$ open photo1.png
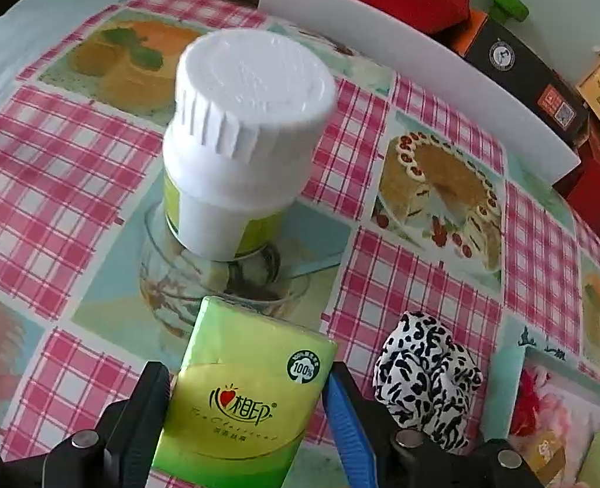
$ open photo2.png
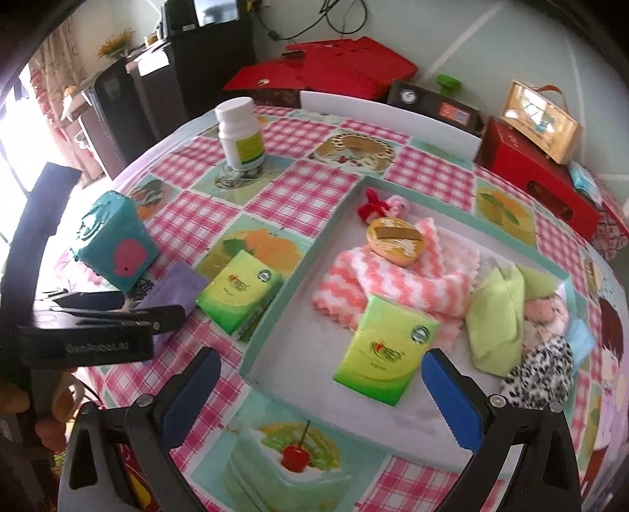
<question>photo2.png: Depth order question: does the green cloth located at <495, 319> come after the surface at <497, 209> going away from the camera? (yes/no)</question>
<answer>No</answer>
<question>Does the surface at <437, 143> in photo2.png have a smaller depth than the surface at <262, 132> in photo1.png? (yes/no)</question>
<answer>No</answer>
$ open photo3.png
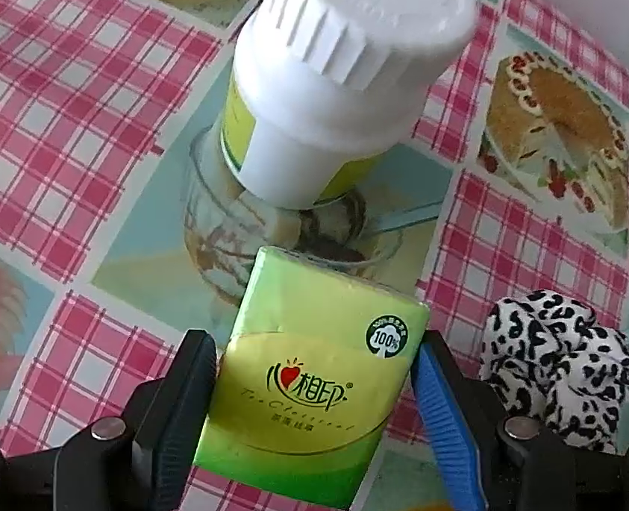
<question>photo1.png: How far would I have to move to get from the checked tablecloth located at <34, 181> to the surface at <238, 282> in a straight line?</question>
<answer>Approx. 12.9 cm</answer>
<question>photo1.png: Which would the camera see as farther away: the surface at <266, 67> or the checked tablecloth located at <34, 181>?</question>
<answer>The checked tablecloth located at <34, 181></answer>
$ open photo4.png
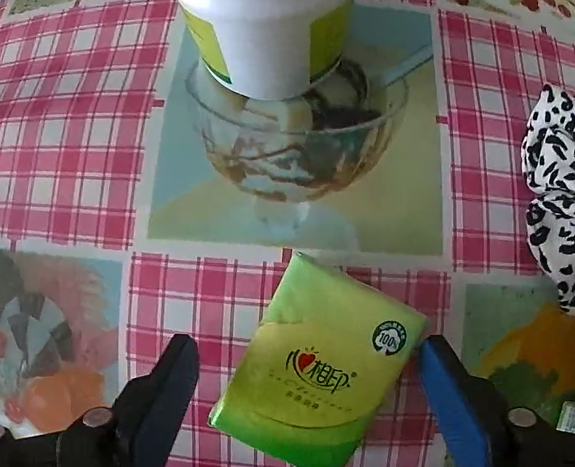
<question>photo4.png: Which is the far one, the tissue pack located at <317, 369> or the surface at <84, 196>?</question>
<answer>The surface at <84, 196></answer>
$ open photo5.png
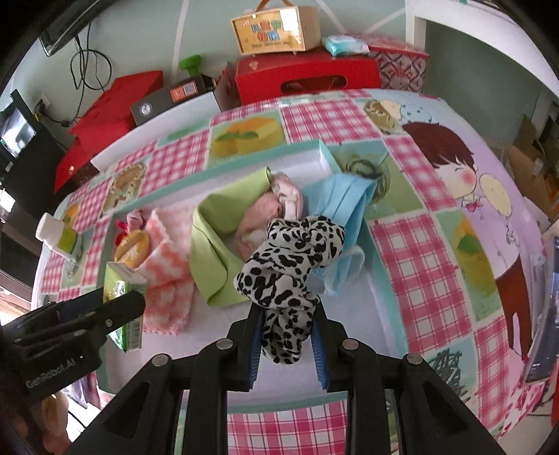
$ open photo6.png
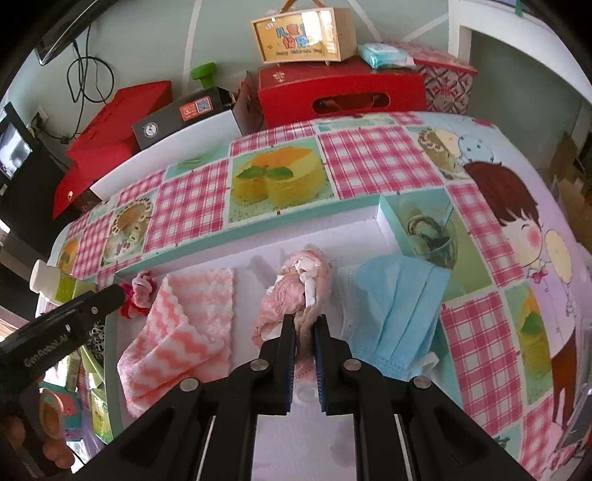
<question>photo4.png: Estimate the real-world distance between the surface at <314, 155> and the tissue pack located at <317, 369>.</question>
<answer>Approx. 7.9 cm</answer>
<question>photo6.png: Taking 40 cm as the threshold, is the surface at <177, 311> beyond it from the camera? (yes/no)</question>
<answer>No</answer>
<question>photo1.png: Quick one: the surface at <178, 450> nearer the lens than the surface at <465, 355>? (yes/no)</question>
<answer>Yes</answer>
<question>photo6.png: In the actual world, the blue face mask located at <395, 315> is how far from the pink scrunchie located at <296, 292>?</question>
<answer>Approx. 6.0 cm</answer>
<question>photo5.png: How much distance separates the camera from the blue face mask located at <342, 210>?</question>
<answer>Approx. 14.9 cm</answer>
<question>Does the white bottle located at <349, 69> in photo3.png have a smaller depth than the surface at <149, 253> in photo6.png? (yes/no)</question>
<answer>Yes</answer>
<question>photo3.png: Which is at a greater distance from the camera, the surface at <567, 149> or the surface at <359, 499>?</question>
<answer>The surface at <567, 149></answer>
